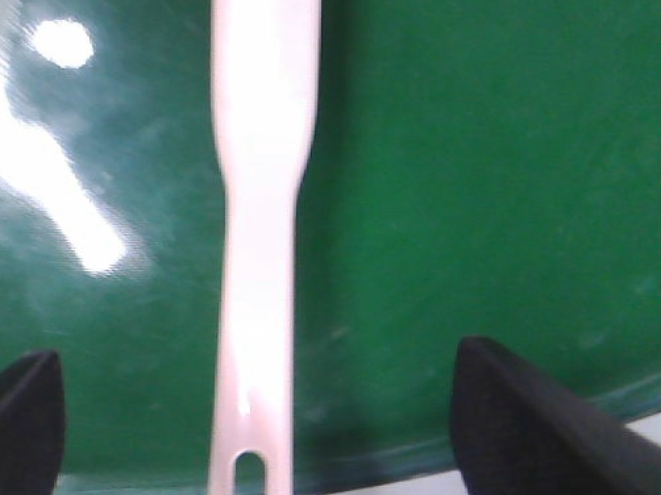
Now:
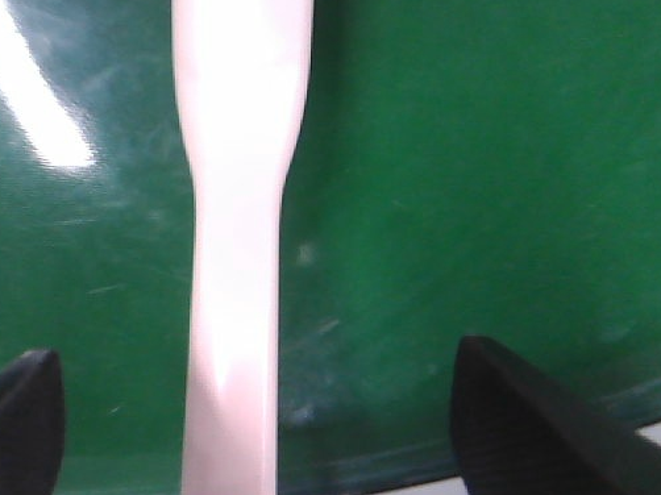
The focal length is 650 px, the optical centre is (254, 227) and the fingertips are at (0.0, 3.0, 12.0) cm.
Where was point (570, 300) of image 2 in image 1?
[550, 310]
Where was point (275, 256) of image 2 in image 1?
[291, 254]
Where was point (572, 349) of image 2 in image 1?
[556, 354]
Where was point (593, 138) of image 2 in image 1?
[557, 173]
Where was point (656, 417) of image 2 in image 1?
[639, 417]
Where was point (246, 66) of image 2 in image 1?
[268, 99]
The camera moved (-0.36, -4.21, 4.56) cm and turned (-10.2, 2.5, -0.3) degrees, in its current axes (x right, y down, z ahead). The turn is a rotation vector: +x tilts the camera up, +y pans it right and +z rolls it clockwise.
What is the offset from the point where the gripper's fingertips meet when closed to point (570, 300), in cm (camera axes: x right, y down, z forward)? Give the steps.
In image 1: (550, 310)
Lens distortion: small
Corrected for the turn = (550, 310) rotated by (10.2, -2.5, 0.3) degrees = (514, 195)
Parallax in y = 195 − 300 = -105 px
Pixels from centre = 195 − 227 = -32 px
Depth = (focal length × move down − pixels from centre × move ahead) / parallax = (650 × (-4.21) − (-32) × 4.56) / (-105) = (-2736.5 − (-145.92)) / (-105) = -2590.58 / (-105) = 24.7 cm
Right of the camera = (x − centre x) × depth / focal length = (570 − 254) × 24.7 / 650 = 12.0 cm
Down from the camera = (y − centre y) × depth / focal length = (300 − 227) × 24.7 / 650 = 2.8 cm
Offset = (right, down, depth) − fingertips = (12.0, 2.8, 24.7) − (0.0, 3.0, 12.0) = (12.0, -0.2, 12.7) cm
Would closing now pinch that exact spot? no
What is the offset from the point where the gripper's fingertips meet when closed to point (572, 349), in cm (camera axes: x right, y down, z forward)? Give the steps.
In image 1: (556, 354)
Lens distortion: small
Corrected for the turn = (556, 354) rotated by (10.2, -2.5, 0.3) degrees = (517, 237)
Parallax in y = 237 − 349 = -112 px
Pixels from centre = 237 − 227 = 10 px
Depth = (focal length × move down − pixels from centre × move ahead) / parallax = (650 × (-4.21) − 10 × 4.56) / (-112) = (-2736.5 − 45.6) / (-112) = -2782.1 / (-112) = 24.8 cm
Right of the camera = (x − centre x) × depth / focal length = (572 − 254) × 24.8 / 650 = 12.1 cm
Down from the camera = (y − centre y) × depth / focal length = (349 − 227) × 24.8 / 650 = 4.7 cm
Offset = (right, down, depth) − fingertips = (12.1, 4.7, 24.8) − (0.0, 3.0, 12.0) = (12.1, 1.7, 12.8) cm
Would closing now pinch that exact spot? no
